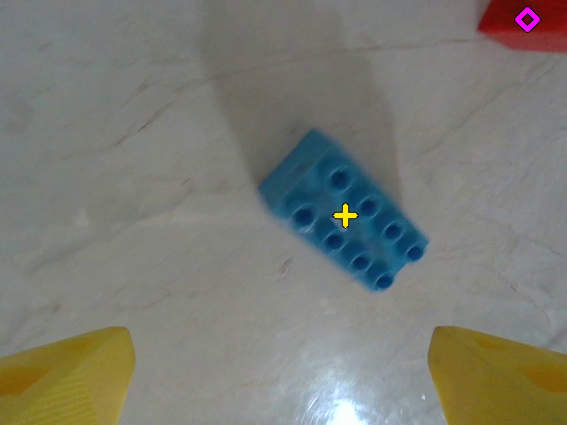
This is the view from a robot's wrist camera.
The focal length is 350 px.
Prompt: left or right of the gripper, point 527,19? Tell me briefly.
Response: The answer is right.

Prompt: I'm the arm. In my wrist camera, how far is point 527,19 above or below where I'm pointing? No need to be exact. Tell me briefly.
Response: 3 in up in the tool frame.

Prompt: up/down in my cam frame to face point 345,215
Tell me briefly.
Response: Direction: up.

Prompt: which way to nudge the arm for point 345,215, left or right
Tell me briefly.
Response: right

